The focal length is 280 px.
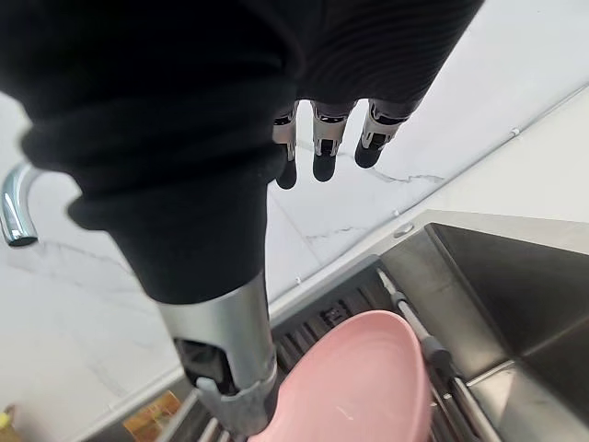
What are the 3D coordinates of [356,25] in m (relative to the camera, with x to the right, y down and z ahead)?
(0.012, -0.036, 0.048)

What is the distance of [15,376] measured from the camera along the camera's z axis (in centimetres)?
53.2

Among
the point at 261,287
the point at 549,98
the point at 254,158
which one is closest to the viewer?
the point at 254,158

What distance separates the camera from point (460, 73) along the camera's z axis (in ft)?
1.46

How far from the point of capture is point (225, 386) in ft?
0.23

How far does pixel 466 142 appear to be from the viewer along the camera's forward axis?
0.46 meters

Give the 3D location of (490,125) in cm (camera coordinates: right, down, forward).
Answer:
(32.8, -17.1, 44.7)

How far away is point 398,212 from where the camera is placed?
0.48 metres

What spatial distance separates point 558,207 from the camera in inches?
10.36

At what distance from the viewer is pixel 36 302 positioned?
1.651 ft

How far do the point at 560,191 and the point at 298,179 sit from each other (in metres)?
0.34

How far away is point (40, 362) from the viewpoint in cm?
52.5

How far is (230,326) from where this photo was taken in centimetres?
6.7

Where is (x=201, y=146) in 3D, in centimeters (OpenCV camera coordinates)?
(-1.5, -1.5, 4.8)

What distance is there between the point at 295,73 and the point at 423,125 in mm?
489

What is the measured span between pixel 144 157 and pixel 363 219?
1.550 ft

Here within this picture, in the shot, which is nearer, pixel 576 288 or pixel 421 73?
pixel 421 73

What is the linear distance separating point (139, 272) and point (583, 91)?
0.65 meters

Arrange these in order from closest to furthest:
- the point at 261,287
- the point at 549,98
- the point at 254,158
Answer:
the point at 254,158
the point at 261,287
the point at 549,98

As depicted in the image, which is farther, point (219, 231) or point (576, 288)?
point (576, 288)

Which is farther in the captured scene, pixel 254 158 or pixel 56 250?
pixel 56 250

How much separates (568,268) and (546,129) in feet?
1.31

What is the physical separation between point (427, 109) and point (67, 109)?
20.72 inches
